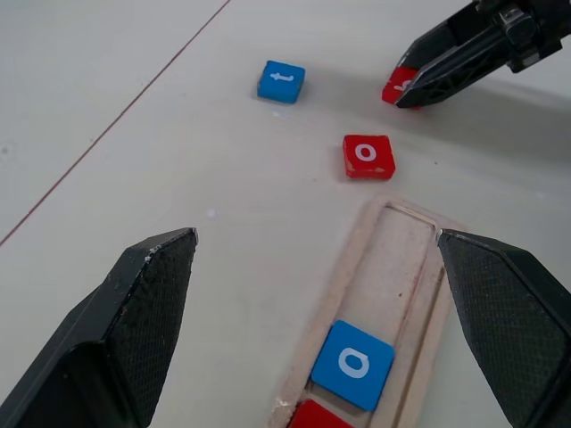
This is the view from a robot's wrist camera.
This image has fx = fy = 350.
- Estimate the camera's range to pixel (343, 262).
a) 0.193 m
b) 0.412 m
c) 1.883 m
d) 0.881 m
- a)
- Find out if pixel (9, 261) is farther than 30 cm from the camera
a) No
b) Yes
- a)
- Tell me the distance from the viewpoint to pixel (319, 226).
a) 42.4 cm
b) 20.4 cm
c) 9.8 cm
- b)
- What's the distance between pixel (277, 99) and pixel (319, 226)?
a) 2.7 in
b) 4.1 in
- b)
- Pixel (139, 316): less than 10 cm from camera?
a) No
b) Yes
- b)
